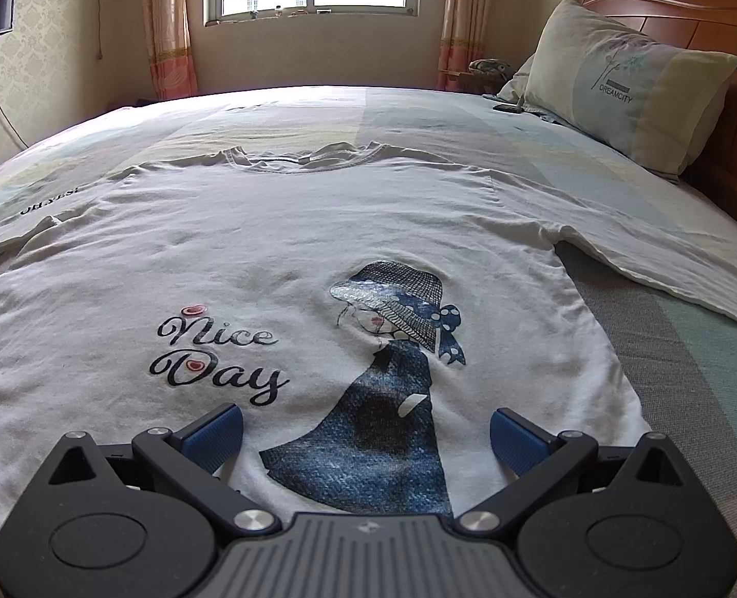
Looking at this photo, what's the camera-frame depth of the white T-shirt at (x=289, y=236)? ~0.269 m
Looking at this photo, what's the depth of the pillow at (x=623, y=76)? ~0.593 m
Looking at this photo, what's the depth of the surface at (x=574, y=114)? ~0.800 m
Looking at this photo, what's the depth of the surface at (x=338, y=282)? ~0.222 m
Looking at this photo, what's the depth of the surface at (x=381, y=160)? ~0.427 m
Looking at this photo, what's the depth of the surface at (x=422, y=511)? ~0.118 m
